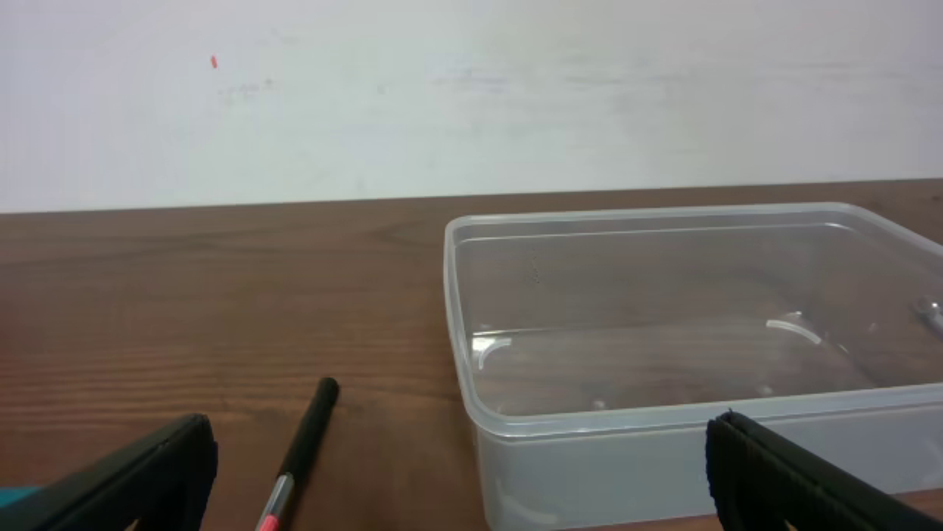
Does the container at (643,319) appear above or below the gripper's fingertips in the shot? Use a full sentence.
The container at (643,319) appears above the gripper's fingertips in the shot.
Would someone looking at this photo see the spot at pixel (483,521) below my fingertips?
Yes.
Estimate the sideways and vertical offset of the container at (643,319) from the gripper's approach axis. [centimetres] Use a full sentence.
The gripper should go 14.0 centimeters to the right and 14.1 centimeters down.
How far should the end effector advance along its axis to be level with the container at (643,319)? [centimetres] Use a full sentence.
The gripper's remaining advance to be level with the container at (643,319) is 26.5 centimeters.
